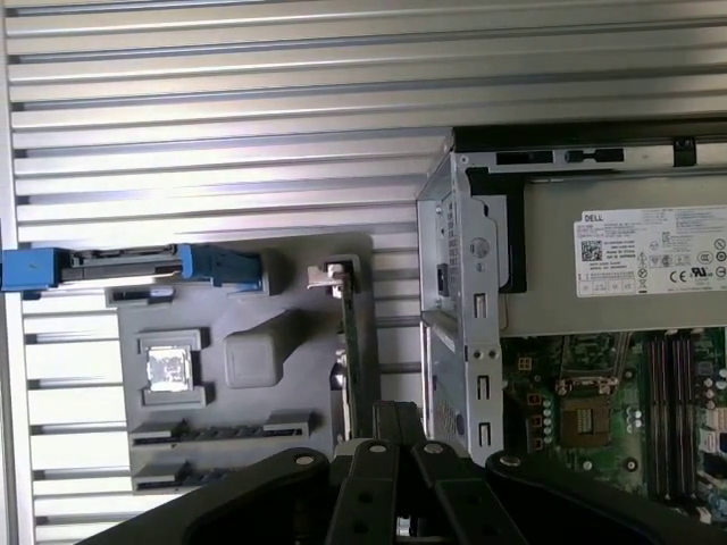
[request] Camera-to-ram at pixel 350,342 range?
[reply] roughly 30.8 cm
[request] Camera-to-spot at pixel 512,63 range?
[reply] roughly 37.0 cm
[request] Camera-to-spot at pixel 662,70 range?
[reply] roughly 36.6 cm
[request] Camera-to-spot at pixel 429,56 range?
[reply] roughly 37.3 cm
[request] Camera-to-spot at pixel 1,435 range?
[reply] roughly 38.5 cm
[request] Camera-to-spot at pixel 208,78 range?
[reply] roughly 37.8 cm
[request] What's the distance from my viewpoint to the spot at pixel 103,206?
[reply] roughly 38.2 cm
